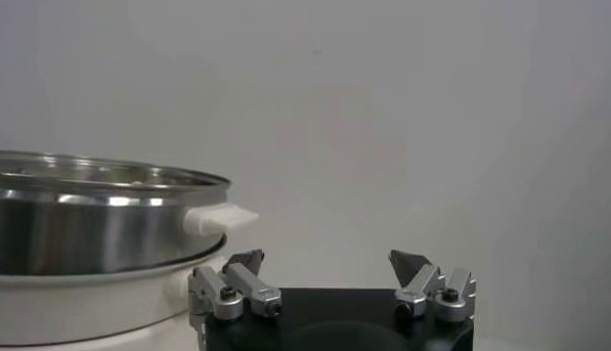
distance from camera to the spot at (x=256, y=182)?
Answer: The depth is 66.7 centimetres.
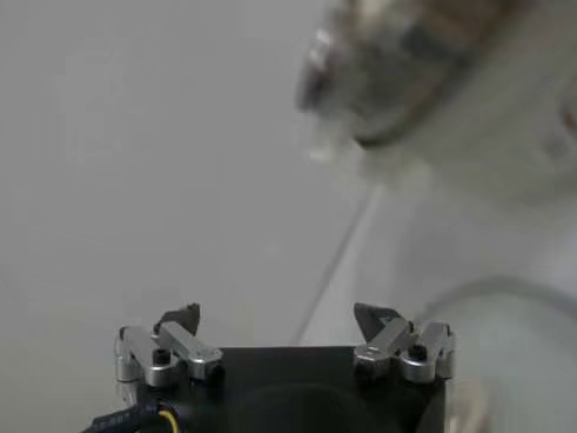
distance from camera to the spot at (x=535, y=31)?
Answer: The depth is 25.3 centimetres.
